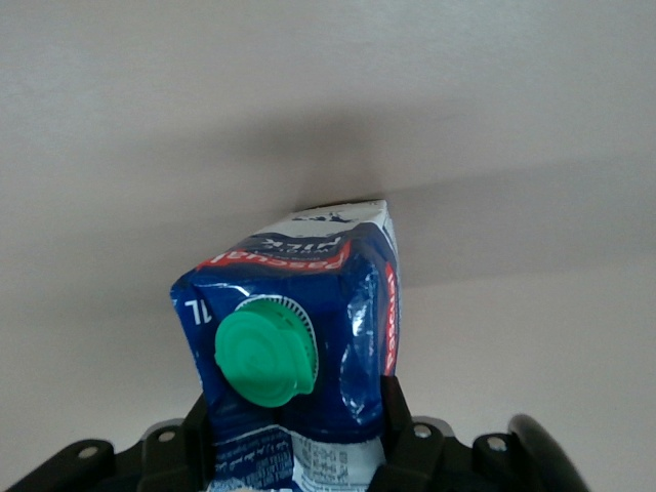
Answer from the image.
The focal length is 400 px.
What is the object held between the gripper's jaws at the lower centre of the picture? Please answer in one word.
Carton

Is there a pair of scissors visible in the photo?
No, there is not.

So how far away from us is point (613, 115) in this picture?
24.8 centimetres

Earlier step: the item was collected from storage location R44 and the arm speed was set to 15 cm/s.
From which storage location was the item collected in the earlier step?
Location R44

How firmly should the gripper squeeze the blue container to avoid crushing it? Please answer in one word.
Gently

